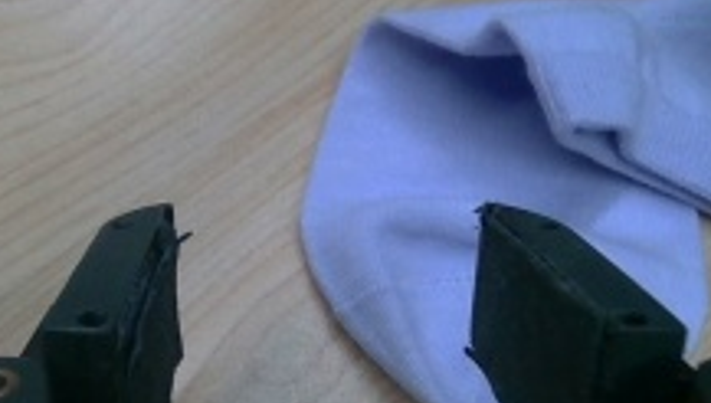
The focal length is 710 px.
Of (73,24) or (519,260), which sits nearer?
(519,260)

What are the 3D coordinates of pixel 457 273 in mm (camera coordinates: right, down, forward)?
(19, 14, 144)

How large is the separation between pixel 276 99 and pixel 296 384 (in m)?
0.071

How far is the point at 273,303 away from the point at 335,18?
0.085 m

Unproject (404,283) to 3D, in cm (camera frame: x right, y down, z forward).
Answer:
(0.9, 1.6, 13.8)

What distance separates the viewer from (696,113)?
171 millimetres

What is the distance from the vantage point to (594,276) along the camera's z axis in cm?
8.3

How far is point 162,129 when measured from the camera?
161mm

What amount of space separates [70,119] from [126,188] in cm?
2.5

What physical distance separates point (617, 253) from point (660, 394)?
8.2cm

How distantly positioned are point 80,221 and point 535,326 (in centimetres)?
9.8

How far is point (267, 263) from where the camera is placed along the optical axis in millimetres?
145

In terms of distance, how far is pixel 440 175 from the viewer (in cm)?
16.1

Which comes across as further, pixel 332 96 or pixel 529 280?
pixel 332 96

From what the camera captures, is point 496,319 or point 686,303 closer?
point 496,319

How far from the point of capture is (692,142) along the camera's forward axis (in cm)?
16.7

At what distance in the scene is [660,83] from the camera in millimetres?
167

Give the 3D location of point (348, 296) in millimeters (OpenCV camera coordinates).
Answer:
(-2, 18, 137)

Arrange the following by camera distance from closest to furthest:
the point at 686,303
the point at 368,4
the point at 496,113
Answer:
1. the point at 686,303
2. the point at 496,113
3. the point at 368,4

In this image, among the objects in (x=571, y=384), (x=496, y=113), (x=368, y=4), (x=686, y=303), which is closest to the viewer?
(x=571, y=384)

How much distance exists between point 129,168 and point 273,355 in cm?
5.4

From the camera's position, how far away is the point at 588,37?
5.89 inches

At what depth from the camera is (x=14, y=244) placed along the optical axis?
0.139 metres
